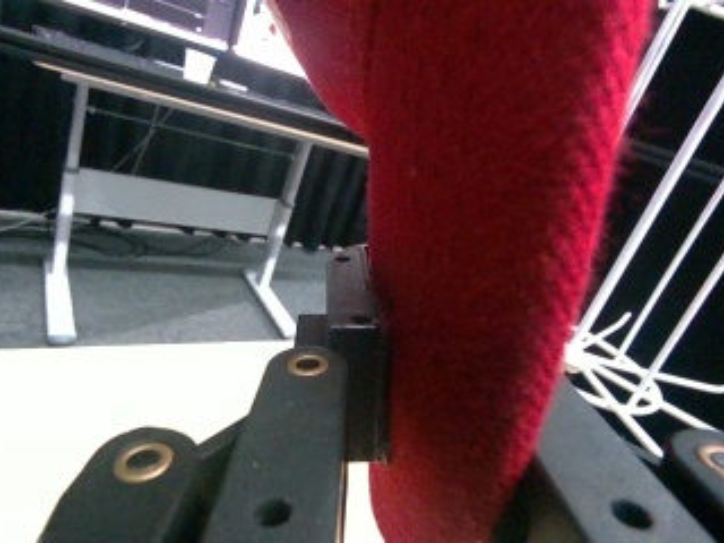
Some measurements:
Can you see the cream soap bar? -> No.
How far from the camera would you say pixel (238,467) is? -> 5.5 centimeters.
depth from camera for the red knit-textured cloth at (489,227) -> 5.8 centimeters.
Along the viewing direction, how far away is pixel (191,118)? -> 174.0 centimeters.
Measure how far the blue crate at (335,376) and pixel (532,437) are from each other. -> I can't see the blue crate here.
